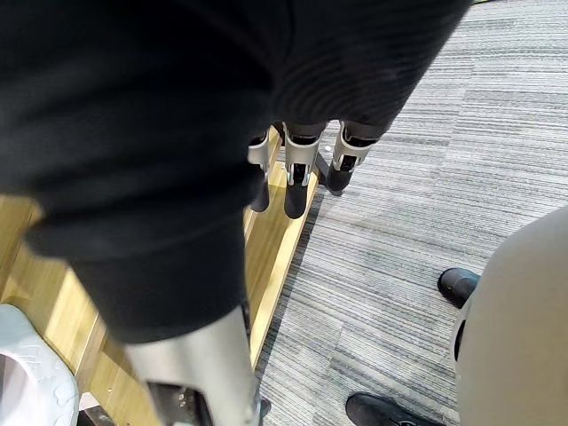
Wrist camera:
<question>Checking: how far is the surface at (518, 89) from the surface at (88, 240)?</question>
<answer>~72.0 centimetres</answer>
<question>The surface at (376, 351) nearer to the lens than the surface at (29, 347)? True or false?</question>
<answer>false</answer>
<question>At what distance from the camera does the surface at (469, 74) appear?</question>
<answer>~54.8 centimetres</answer>
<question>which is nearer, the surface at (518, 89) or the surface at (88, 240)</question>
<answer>the surface at (88, 240)</answer>
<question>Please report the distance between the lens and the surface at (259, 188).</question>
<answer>~6.1 centimetres</answer>
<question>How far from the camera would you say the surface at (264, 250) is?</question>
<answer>~56.8 centimetres</answer>
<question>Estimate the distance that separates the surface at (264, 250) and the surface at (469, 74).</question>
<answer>~56.0 centimetres</answer>
